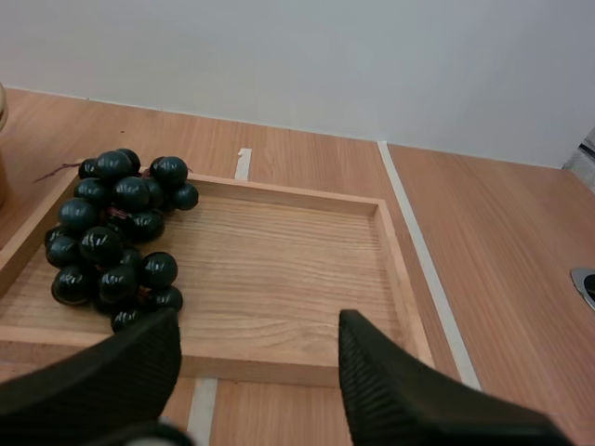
**How far is it from the tray at pixel (280, 269) over to point (320, 218) in centimetres?**
6.9 cm

**How far is point (409, 308) to the grapes at pixel (116, 237) in centimetres?**
18.2 cm

**What's the as-the-crow-flies distance from point (66, 355) to point (183, 123) in centimetres?**
28.9 cm

**Say the depth of the tray at pixel (280, 269). Report lengths in centimetres.**
26.4 cm

**Tell me how far into the scene point (140, 110) sits, measured from the camera. Report lengths in centimetres.**
41.4 cm

**Tell me how far into the scene the grapes at pixel (116, 237) sits, measured from the camera. Report lengths in centimetres.**
19.6 cm

**Estimate how far from the lens point (183, 123) is. Report lengths in centimetres.**
40.9 cm

**Estimate the camera's range to point (320, 218). Report lengths in centimetres.**
31.2 cm

